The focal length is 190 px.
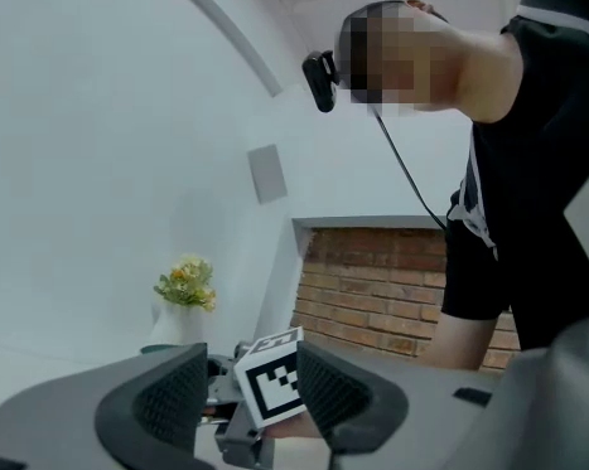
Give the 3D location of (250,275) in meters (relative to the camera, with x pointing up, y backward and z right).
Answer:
(-0.150, -0.683, -0.162)

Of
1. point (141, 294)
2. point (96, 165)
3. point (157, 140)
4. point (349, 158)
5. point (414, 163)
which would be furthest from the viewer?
point (349, 158)

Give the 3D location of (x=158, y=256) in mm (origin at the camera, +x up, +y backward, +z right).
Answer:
(-53, -435, -370)

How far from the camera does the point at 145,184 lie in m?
0.41

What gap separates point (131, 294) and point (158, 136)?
452mm

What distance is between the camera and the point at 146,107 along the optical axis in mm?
393

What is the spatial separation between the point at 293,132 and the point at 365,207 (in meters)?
0.46

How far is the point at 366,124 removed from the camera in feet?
2.76

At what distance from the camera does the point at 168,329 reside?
33.7 centimetres

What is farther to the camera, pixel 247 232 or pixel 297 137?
pixel 297 137

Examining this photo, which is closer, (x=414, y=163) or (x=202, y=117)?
(x=202, y=117)

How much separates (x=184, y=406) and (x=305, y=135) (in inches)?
41.29

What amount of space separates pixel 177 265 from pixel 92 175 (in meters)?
0.30

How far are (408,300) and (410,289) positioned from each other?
0.04m

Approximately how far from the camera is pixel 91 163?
0.915 feet

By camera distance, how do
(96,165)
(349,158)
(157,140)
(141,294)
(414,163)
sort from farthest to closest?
(349,158)
(414,163)
(157,140)
(141,294)
(96,165)

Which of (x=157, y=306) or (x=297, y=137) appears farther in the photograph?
(x=297, y=137)

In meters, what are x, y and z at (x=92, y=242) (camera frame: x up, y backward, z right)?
(-0.004, -0.285, -0.451)

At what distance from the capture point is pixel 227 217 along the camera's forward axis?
0.67 meters

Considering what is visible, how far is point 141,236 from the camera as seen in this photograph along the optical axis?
0.40 metres

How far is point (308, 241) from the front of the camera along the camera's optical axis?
88.0 cm

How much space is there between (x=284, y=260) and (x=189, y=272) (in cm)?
41.1

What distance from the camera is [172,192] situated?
479 millimetres
